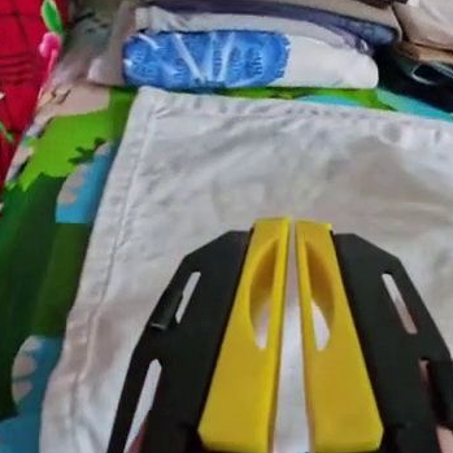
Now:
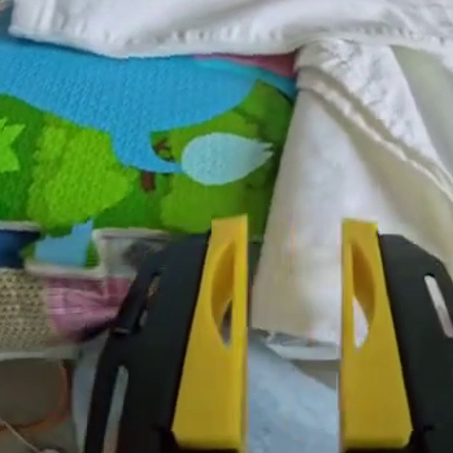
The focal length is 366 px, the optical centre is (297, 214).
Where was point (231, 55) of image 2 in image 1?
hidden
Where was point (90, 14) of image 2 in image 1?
hidden
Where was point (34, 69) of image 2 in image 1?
out of view
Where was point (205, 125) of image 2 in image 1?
out of view
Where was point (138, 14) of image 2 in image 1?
hidden
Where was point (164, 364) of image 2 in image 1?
on the gripper
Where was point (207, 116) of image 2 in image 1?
out of view
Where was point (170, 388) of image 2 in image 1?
on the gripper
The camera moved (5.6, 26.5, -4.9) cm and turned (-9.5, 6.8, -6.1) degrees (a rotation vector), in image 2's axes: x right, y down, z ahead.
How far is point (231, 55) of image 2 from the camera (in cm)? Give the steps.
In image 1: hidden, so can't triangulate
Estimated depth ≈ 32.9 cm
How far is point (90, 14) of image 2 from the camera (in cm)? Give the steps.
In image 1: hidden, so can't triangulate
Estimated depth ≈ 25.8 cm
